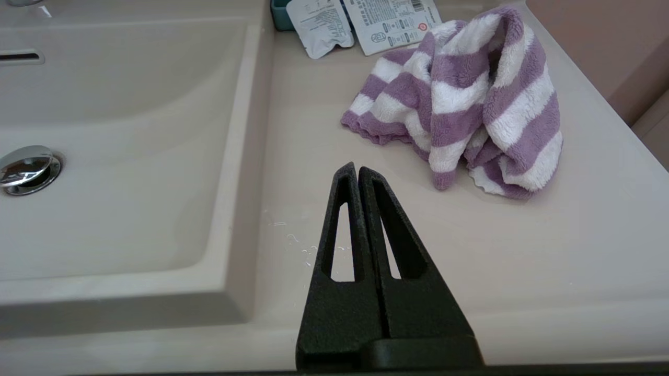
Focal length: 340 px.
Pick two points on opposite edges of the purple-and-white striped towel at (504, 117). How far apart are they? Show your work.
True span ~ 17.4 cm
Edge pixels: (404, 49), (560, 155)
Span in pixels = sqrt((560 - 404)**2 + (155 - 49)**2) = 189 px
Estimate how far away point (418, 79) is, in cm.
29.0
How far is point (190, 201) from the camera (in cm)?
33.0
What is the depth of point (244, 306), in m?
0.238
